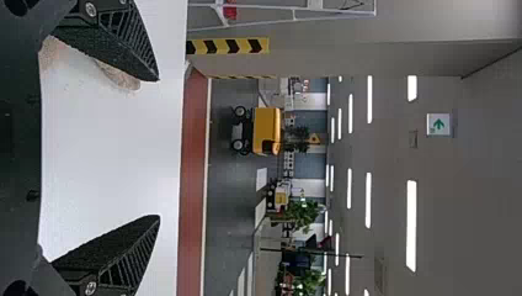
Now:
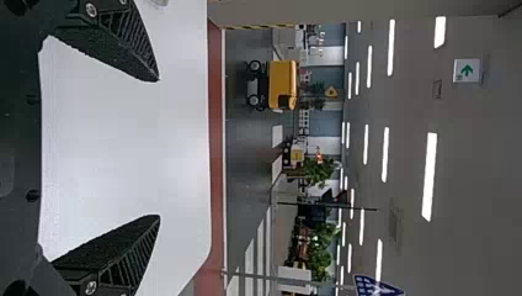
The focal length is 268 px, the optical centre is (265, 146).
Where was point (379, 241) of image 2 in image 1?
[366, 290]
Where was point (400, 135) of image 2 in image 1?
[382, 182]
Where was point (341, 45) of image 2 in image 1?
[324, 91]
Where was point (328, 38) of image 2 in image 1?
[311, 86]
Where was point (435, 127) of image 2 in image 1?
[414, 175]
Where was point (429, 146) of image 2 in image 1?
[409, 193]
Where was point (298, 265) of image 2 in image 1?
out of view
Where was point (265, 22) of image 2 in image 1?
[250, 74]
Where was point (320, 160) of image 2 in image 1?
[304, 204]
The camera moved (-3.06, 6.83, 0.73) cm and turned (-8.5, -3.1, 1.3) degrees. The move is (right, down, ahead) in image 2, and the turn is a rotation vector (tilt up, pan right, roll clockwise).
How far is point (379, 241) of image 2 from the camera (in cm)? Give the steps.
Same point in image 1: (366, 290)
Lens distortion: small
Corrected for the turn = (366, 290) rotated by (8.5, 3.1, -1.3) degrees = (378, 242)
Parallax in x = 378 − 379 = -1 px, too small to triangulate
Depth ≈ 645.7 cm
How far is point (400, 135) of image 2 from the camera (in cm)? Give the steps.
Same point in image 1: (382, 182)
Lens distortion: small
Corrected for the turn = (382, 182) rotated by (8.5, 3.1, -1.3) degrees = (399, 140)
Parallax in y = 140 − 135 = 5 px, too small to triangulate
Depth ≈ 520.4 cm
